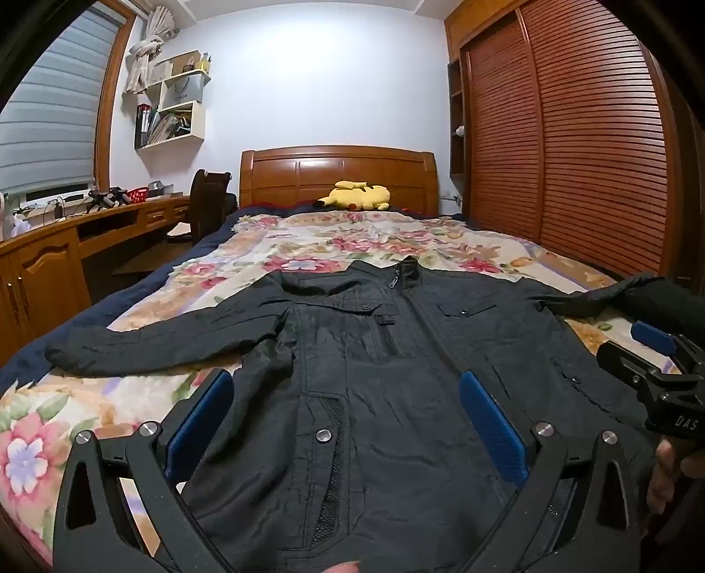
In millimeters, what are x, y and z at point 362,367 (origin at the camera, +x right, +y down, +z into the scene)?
(21, 83, 311)

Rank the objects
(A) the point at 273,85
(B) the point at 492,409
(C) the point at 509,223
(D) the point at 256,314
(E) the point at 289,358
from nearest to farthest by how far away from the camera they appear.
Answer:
1. (B) the point at 492,409
2. (E) the point at 289,358
3. (D) the point at 256,314
4. (C) the point at 509,223
5. (A) the point at 273,85

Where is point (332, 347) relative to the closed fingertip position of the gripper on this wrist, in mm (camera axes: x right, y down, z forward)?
(-16, 30, 212)

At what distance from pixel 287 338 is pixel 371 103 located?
2.02 m

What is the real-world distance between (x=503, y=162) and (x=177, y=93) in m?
2.26

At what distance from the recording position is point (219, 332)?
0.35 m

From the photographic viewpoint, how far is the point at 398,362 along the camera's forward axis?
320 mm

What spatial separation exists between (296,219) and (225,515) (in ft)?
4.99

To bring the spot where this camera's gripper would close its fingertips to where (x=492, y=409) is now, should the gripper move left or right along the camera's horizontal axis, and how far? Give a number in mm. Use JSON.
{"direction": "right", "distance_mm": 52}

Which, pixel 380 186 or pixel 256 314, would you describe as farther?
pixel 380 186

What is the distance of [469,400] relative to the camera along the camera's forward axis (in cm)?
10.1

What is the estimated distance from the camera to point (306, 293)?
0.51m

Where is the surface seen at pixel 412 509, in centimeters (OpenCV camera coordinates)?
(4.5, 14.1, 13.6)

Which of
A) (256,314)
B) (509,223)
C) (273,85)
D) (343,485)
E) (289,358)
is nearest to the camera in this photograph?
(343,485)

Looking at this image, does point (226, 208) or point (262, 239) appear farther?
point (226, 208)

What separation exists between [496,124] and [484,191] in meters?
0.44

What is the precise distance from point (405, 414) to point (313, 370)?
12.1 centimetres

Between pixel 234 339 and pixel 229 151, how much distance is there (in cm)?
193.1

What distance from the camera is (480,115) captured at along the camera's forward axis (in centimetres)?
129.3

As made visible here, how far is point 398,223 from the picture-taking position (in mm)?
1499

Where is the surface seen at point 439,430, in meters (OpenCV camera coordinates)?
(0.084, 0.120, 0.213)

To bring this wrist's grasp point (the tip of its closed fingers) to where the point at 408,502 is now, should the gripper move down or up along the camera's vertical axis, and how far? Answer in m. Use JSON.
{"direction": "down", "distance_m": 0.105}

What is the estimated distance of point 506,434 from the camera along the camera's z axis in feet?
0.22

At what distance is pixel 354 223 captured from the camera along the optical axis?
4.791 ft

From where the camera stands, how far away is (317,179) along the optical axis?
1.79 meters

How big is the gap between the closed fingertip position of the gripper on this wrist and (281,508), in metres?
0.12
